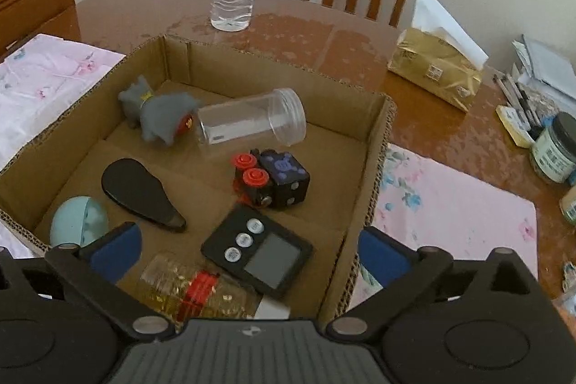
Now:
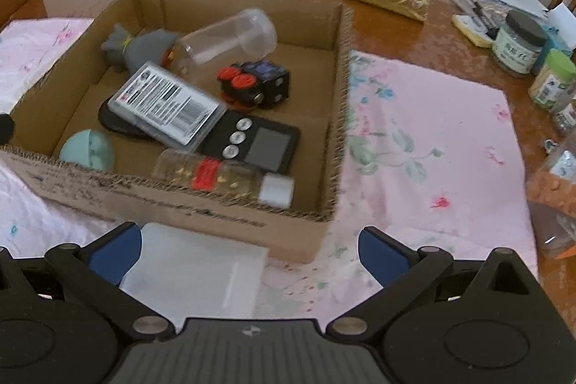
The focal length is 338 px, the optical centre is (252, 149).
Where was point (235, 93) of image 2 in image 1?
[246, 187]
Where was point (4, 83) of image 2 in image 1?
[16, 105]
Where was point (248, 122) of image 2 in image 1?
[258, 224]
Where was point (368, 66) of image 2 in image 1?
[400, 164]
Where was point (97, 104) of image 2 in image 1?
[102, 165]
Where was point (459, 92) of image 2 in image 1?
[490, 203]
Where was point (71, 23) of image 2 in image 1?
[96, 52]
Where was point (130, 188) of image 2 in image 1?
hidden
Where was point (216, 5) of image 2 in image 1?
[248, 71]
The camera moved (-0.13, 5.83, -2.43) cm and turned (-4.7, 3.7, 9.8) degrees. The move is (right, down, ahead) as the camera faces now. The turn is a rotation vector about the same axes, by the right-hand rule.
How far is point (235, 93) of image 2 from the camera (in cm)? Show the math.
Match in image 1: (246, 187)
Lens distortion: small
Without the rotation = (246, 187) rotated by (4.7, -3.7, -9.8) degrees = (228, 162)
Shift in y = 162 − 93 = 69 px
Pixels from centre = 162 − 149 = 13 px
Depth = (focal length × move down − pixels from centre × move ahead) / shift = (338 × 5.83 − 13 × (-2.43)) / 69 = (1970.54 − (-31.59)) / 69 = 2002.13 / 69 = 29.0 cm
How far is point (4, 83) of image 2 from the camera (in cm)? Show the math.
Match in image 1: (16, 105)
Lens distortion: too large to triangulate
Depth by eye ≈ 35.6 cm
